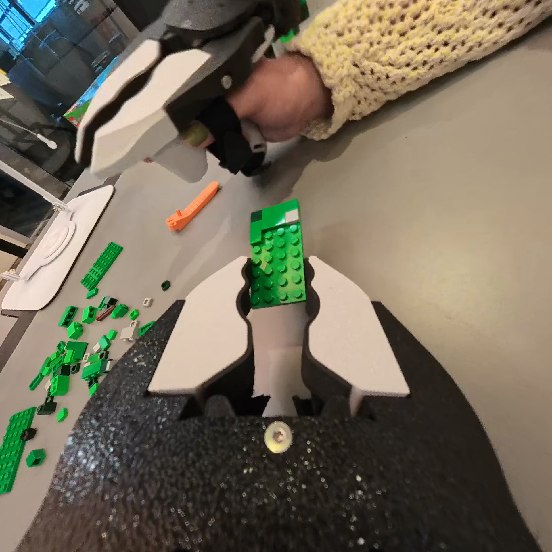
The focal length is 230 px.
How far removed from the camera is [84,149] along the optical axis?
141 millimetres

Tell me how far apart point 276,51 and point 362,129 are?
0.801ft

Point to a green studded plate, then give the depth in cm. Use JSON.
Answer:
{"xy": [277, 262], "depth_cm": 13.2}

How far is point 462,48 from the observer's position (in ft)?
0.556

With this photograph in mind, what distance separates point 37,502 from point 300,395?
228 millimetres

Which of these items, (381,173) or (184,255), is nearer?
(381,173)

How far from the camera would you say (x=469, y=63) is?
187 millimetres

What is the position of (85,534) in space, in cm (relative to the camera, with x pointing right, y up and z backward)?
(-3.1, -4.2, -3.8)

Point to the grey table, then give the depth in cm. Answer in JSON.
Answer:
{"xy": [433, 239], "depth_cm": 14.0}

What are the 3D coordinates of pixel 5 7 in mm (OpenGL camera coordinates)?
(-3483, 3449, -2980)

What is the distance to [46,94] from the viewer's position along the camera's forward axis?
2.878m

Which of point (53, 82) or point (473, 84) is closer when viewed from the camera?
point (473, 84)

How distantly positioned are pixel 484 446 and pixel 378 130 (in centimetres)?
22.3

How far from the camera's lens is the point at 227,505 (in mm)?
41

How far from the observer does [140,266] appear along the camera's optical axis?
26.1cm

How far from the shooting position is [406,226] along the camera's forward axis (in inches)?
5.94

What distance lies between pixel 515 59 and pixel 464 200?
0.130m

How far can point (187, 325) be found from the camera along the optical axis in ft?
0.268

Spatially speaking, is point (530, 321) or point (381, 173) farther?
point (381, 173)
